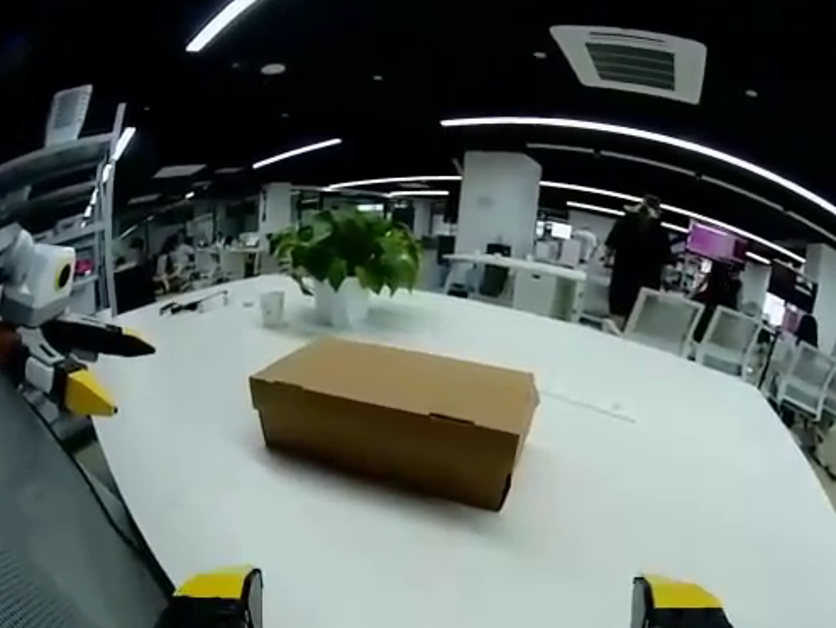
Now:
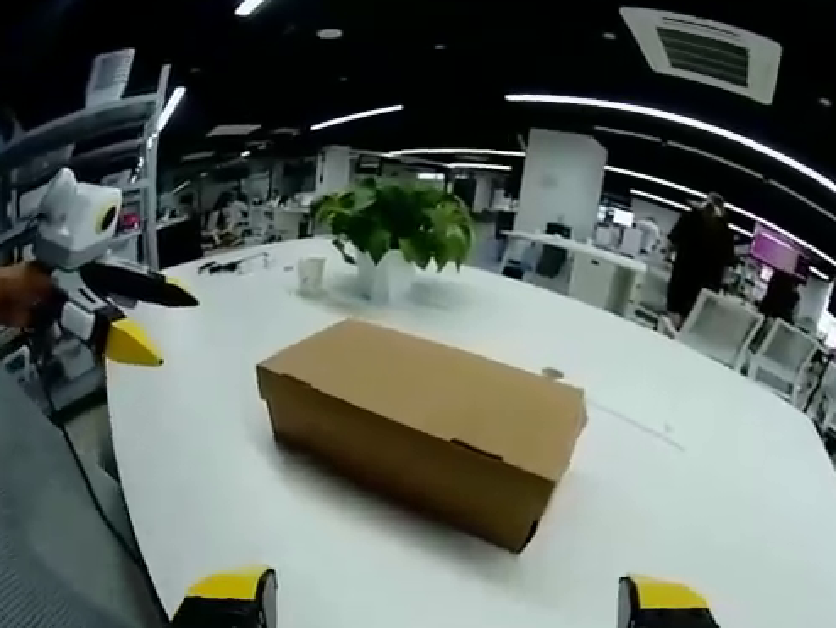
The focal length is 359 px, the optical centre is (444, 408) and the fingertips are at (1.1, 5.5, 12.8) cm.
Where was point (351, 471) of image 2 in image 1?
[339, 462]
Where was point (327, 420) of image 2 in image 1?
[315, 419]
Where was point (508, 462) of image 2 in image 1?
[479, 424]
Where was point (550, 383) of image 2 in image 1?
[504, 370]
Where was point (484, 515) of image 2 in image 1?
[461, 480]
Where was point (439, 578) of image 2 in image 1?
[424, 539]
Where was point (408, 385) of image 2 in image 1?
[386, 380]
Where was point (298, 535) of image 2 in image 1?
[295, 520]
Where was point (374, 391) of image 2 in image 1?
[358, 386]
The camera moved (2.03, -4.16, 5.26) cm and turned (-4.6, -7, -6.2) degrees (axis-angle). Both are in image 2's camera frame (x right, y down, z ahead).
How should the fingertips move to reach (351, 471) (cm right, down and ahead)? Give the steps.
In image 1: (339, 462)
Lens distortion: small
Without the rotation = (339, 462) rotated by (4.6, 7, 6.2) degrees = (382, 423)
Shift in y = 423 - 471 = -48 px
Pixels from centre = 423 - 408 = 15 px
Depth = (focal length · move down - pixels from centre · move ahead) / shift = (359 · (-4.16) - 15 · 5.26) / (-48) = (-1493.44 - 78.9) / (-48) = -1572.34 / (-48) = 32.8 cm
Right of the camera ≈ -8.8 cm
Down from the camera ≈ 5.9 cm
From the fingertips = (right, down, depth) - fingertips = (-8.8, 5.9, 32.8) - (1.1, 5.5, 12.8) = (-9.9, 0.4, 20.0) cm
Would the fingertips close on that exact spot? no
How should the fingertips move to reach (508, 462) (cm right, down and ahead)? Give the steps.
In image 1: (479, 424)
Lens distortion: small
Without the rotation = (479, 424) rotated by (4.6, 7, 6.2) degrees = (524, 401)
Shift in y = 401 - 462 = -61 px
Pixels from centre = 401 - 408 = -7 px
Depth = (focal length · move down - pixels from centre · move ahead) / shift = (359 · (-4.16) - (-7) · 5.26) / (-61) = (-1493.44 - (-36.82)) / (-61) = -1456.62 / (-61) = 23.9 cm
Right of the camera ≈ 4.4 cm
Down from the camera ≈ 3.6 cm
From the fingertips = (right, down, depth) - fingertips = (4.4, 3.6, 23.9) - (1.1, 5.5, 12.8) = (3.3, -1.9, 11.1) cm
Would the fingertips close on that exact spot? no
